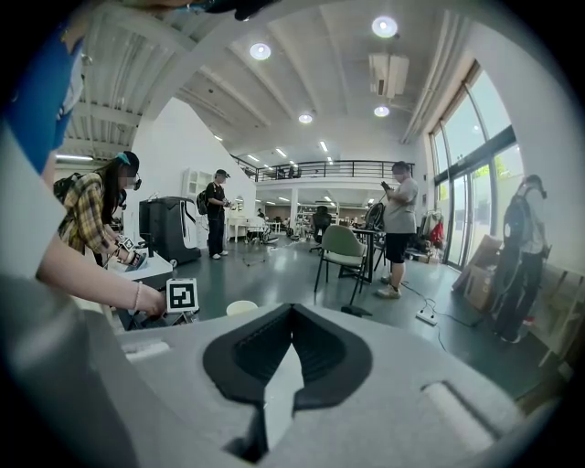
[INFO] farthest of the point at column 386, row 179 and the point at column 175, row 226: The point at column 386, row 179.
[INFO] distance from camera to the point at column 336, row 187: 5.54 m.
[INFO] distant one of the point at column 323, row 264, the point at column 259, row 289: The point at column 323, row 264.
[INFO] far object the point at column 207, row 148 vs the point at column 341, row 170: The point at column 341, row 170.
